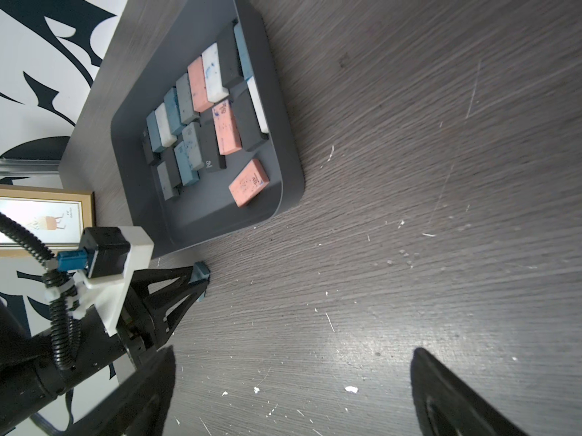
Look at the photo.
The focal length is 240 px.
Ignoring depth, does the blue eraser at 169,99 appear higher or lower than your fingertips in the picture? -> higher
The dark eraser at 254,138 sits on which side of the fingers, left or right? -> left
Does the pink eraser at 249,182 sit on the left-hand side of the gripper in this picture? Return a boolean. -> true
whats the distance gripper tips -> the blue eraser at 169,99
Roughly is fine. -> ~13in
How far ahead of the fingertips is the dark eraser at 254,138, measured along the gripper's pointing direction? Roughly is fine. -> ~7in
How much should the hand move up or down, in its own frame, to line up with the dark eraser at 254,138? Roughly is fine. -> 2in up
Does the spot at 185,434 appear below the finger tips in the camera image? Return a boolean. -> true
